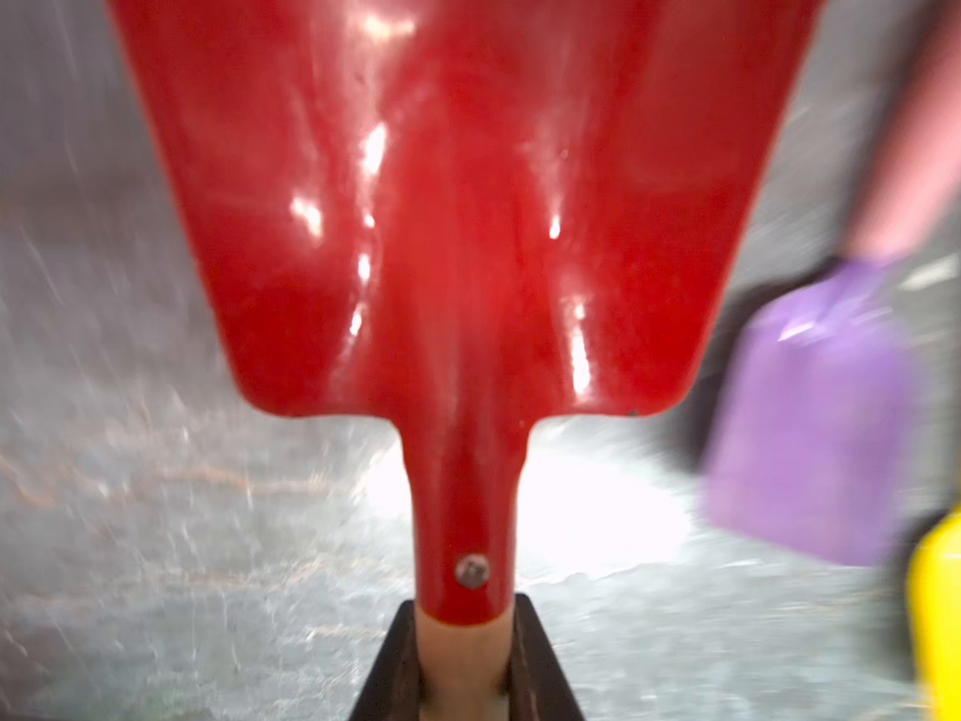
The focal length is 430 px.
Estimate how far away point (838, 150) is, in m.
0.148
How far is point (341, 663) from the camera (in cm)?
18.6
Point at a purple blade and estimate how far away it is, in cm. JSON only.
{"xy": [807, 443], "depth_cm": 15.7}
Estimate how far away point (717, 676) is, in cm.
19.0
